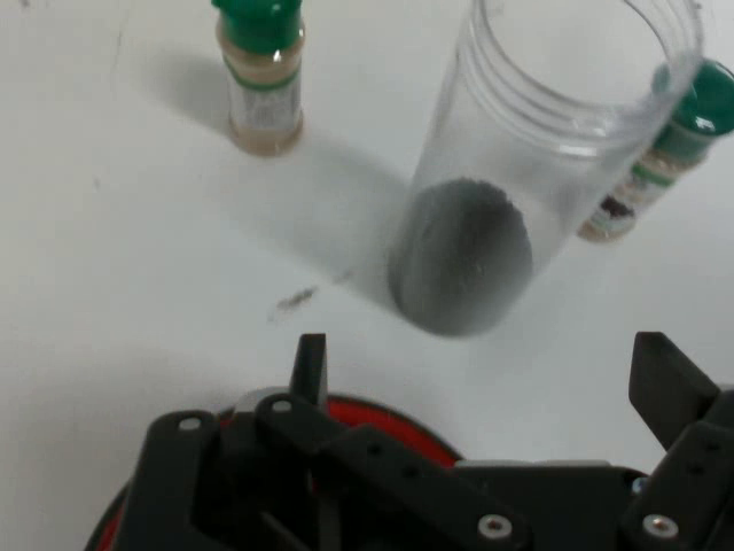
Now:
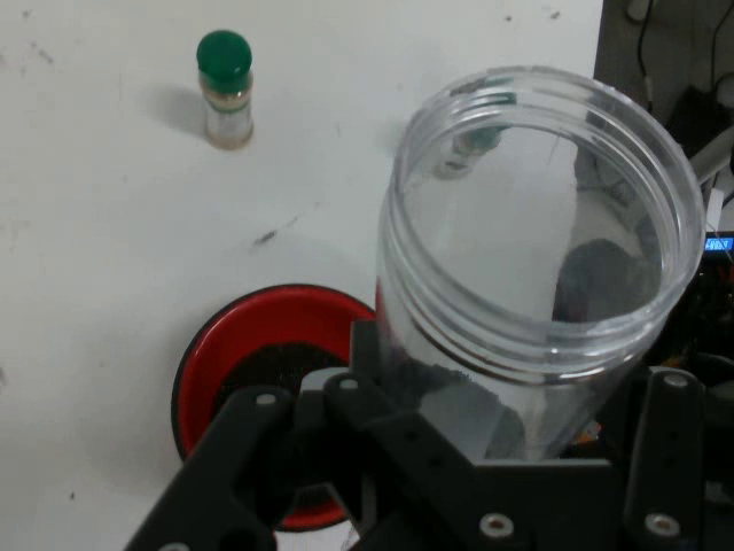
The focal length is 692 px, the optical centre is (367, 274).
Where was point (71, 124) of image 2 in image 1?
[34, 97]
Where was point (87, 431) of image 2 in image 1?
out of view
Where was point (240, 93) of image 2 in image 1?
[279, 55]
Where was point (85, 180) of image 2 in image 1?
[36, 180]
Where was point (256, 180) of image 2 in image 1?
[297, 206]
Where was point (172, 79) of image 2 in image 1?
[194, 47]
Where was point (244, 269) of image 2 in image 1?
[259, 344]
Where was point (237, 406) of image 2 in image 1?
on the gripper
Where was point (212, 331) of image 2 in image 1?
hidden
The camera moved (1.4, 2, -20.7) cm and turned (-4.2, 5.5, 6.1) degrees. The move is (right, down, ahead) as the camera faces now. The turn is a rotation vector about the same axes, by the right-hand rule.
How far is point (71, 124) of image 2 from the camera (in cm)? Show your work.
Match in image 1: (34, 97)
Lens distortion: small
With the camera's turn undone = (34, 97) rotated by (4.2, -5.5, -6.1) degrees = (-82, 74)
Shift in x = -82 - 71 = -153 px
Pixels from centre = -82 - 367 = -449 px
Depth = (focal length * move right - pixels from centre * move ahead) / shift = (692 * 1.4 - (-449) * (-20.7)) / (-153) = (968.8 - 9294.3) / (-153) = -8325.5 / (-153) = 54.4 cm
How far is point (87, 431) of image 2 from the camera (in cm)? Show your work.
Match in image 1: out of view, so can't triangulate
Estimated depth ~ 47.2 cm
